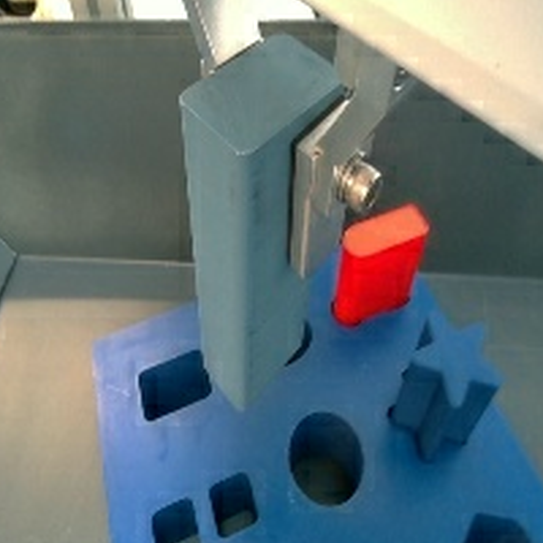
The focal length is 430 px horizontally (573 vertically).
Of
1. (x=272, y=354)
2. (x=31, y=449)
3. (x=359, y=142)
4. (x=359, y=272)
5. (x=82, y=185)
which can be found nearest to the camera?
(x=359, y=142)

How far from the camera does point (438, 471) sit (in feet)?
0.778

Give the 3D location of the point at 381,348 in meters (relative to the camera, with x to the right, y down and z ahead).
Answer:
(0.072, 0.038, 0.278)

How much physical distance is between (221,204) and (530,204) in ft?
1.037

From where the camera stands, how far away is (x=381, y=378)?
0.267 m

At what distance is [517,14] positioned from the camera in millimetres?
65

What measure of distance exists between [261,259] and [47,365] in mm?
271

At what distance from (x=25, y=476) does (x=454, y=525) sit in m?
0.276

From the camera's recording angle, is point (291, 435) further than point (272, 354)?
Yes

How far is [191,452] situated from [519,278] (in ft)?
0.996

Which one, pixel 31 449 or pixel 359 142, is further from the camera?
pixel 31 449

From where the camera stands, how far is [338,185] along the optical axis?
0.118 meters

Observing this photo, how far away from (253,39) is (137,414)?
0.615ft

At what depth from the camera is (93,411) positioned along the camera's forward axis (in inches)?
12.18

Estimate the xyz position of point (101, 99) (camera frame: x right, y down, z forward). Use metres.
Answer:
(-0.131, -0.100, 0.326)

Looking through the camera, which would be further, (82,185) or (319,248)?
(82,185)

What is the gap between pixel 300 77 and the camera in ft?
0.399

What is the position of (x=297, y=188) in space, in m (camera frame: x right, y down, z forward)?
(0.007, -0.018, 0.124)

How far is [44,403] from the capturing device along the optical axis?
0.312 meters

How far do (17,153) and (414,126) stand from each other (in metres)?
0.319

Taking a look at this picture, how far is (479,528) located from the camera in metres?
0.235

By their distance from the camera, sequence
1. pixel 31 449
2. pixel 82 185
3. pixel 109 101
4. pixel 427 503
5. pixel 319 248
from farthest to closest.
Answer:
1. pixel 82 185
2. pixel 109 101
3. pixel 31 449
4. pixel 427 503
5. pixel 319 248

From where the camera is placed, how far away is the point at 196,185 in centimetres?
12.6
